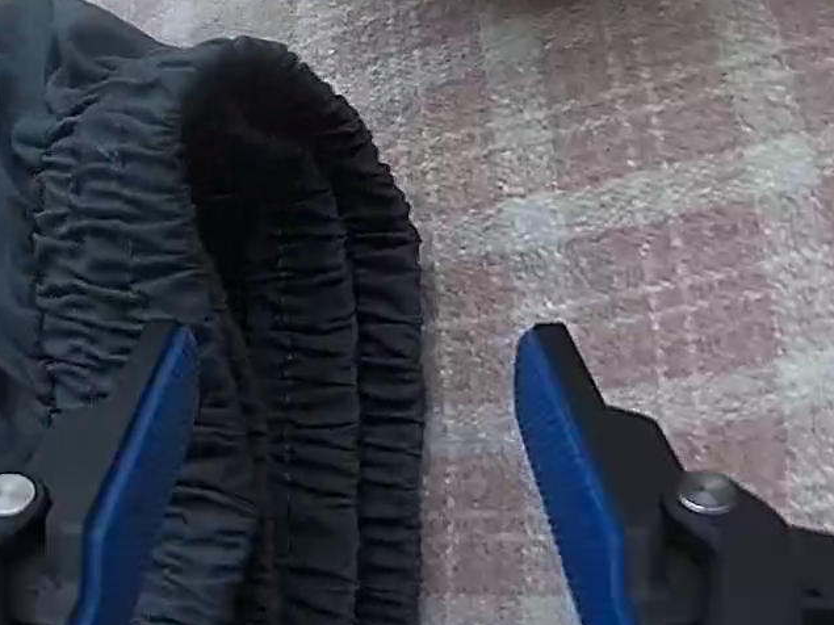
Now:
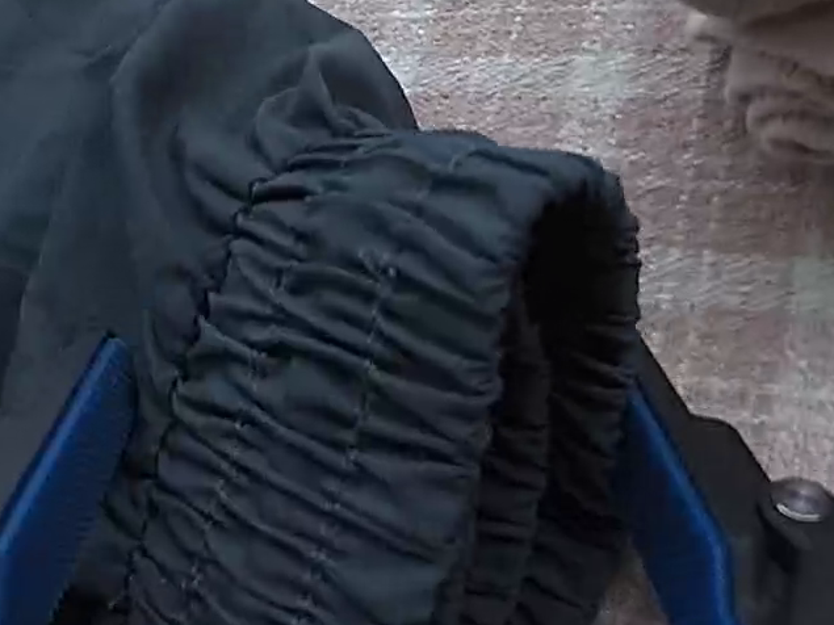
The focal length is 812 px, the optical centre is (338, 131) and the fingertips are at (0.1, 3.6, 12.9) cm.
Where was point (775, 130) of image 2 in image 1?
out of view
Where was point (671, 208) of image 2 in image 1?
[384, 31]
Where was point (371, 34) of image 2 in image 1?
out of view
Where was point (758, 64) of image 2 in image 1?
out of view
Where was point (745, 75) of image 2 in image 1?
out of view
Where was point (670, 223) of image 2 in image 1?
[386, 42]
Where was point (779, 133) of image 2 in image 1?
out of view
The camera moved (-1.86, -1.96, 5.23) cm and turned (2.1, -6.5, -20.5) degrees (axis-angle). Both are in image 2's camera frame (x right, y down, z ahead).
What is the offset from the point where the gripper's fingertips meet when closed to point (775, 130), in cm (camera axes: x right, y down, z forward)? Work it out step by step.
In image 1: out of view, so can't triangulate
Depth by eye ≈ 11.3 cm
Right of the camera ≈ 6.8 cm
Down from the camera ≈ 0.0 cm
From the fingertips = (right, down, depth) − fingertips = (6.8, 0.0, 11.3) − (0.1, 3.6, 12.9) = (6.7, -3.6, -1.6) cm
Between the fingers? no
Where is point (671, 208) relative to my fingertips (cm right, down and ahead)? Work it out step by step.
In image 1: (384, 31)
Lens distortion: too large to triangulate
Depth by eye ≈ 12.4 cm
Right of the camera ≈ 5.4 cm
Down from the camera ≈ 1.3 cm
From the fingertips = (right, down, depth) − fingertips = (5.4, 1.3, 12.4) − (0.1, 3.6, 12.9) = (5.3, -2.3, -0.5) cm
Between the fingers? no
